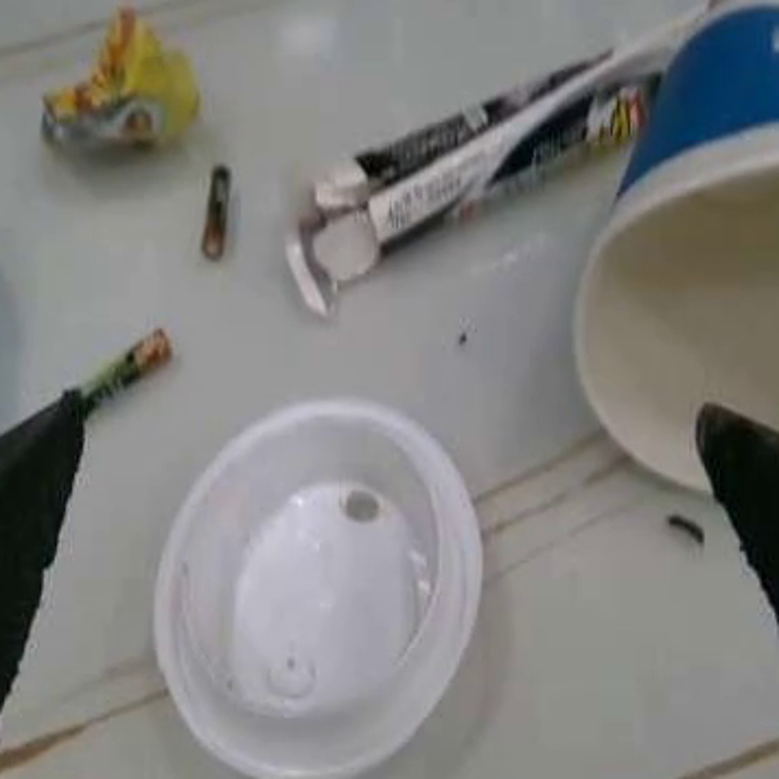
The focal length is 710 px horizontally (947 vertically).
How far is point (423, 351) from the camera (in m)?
0.260
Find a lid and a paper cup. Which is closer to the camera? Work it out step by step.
Lid: pixel (316, 587), depth ≈ 21.4 cm
Paper cup: pixel (777, 281), depth ≈ 18.7 cm
Depths: 18.7 < 21.4
Closer: paper cup
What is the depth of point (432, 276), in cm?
28.0
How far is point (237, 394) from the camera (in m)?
0.266
